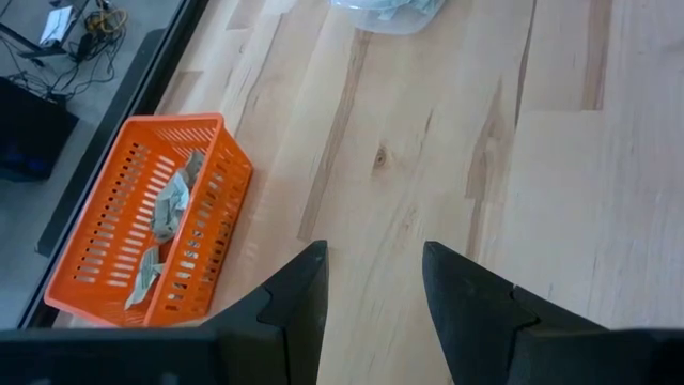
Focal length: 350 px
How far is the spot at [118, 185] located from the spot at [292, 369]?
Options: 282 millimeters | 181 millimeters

282 millimeters

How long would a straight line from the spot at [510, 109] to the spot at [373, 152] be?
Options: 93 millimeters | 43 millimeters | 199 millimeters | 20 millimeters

93 millimeters

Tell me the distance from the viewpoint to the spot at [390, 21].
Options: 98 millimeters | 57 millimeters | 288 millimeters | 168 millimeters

288 millimeters

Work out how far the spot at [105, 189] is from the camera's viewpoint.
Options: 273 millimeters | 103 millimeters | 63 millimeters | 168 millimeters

273 millimeters

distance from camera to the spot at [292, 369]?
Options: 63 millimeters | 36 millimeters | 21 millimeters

63 millimeters

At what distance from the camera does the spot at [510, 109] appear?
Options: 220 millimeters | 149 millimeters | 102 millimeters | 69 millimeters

220 millimeters

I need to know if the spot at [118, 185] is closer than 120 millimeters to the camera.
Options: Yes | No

No

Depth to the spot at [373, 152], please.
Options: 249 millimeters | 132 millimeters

249 millimeters

